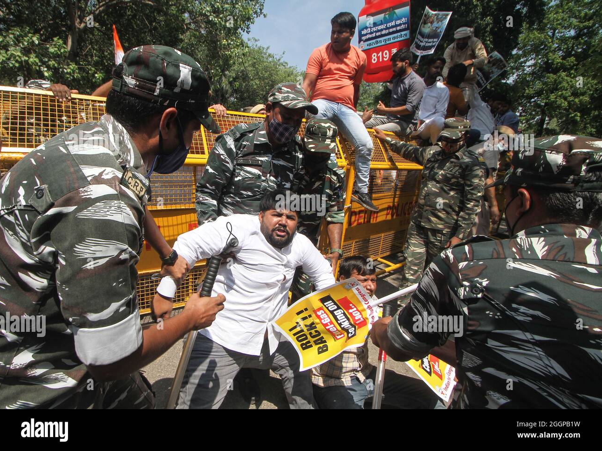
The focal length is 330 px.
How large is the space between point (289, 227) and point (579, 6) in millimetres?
22513

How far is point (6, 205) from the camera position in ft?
3.16

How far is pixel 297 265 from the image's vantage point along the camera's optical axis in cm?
260

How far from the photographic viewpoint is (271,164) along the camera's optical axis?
9.30 feet

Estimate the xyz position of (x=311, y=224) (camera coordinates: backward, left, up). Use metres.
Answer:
(-3.22, -0.10, 0.01)

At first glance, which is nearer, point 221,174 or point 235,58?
point 221,174

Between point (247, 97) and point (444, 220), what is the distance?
29.9m

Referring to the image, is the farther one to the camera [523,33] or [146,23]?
[523,33]

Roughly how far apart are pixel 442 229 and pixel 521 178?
9.28ft

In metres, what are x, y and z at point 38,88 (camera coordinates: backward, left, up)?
(-2.82, 2.22, 1.16)

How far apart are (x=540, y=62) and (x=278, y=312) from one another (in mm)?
22447

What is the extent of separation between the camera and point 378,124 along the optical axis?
5498mm

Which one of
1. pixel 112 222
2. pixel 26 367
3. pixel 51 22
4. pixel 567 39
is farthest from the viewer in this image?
pixel 567 39

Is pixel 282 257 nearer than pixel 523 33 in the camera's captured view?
Yes

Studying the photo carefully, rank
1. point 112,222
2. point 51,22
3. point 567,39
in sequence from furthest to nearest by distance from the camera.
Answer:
point 567,39 → point 51,22 → point 112,222

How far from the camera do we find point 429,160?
13.7 ft

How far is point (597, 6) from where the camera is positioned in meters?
15.1

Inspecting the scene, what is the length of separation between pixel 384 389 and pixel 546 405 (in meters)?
1.70

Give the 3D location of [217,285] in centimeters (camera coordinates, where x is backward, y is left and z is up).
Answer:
(-241, 61, -43)

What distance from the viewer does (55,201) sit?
0.91 m

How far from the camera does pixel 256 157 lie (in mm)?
2789

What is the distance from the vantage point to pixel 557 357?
103 cm

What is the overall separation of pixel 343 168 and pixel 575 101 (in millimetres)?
17499
